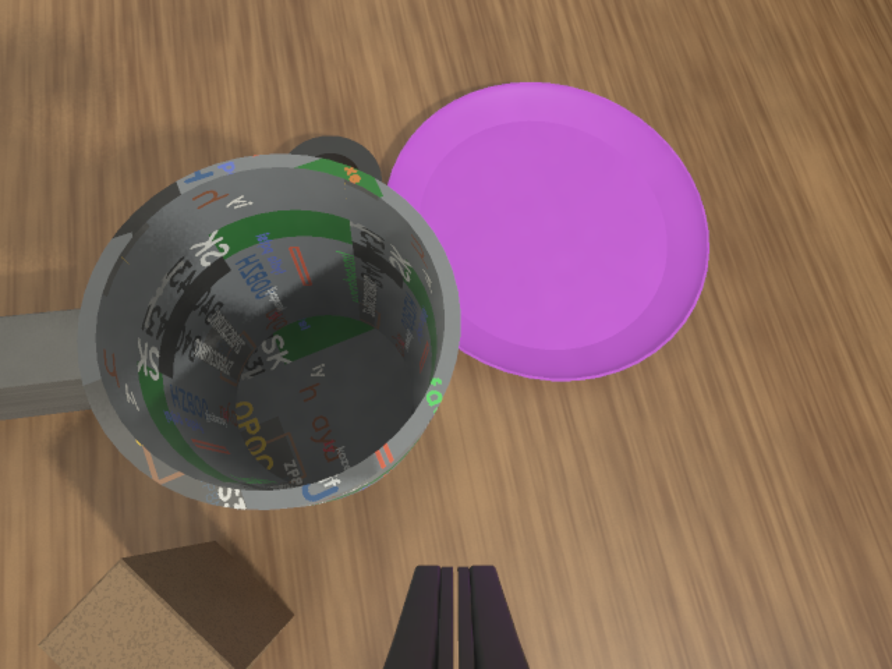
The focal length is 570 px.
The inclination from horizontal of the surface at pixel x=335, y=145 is 1°.
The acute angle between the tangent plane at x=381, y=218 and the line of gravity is 1°.
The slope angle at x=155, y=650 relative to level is 0°.
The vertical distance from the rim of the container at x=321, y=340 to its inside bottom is 12.6 centimeters.
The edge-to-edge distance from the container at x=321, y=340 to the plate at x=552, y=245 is 1.4 centimeters.
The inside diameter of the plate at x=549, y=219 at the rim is 17.8 centimeters.
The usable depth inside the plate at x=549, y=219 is 1.0 centimeters.
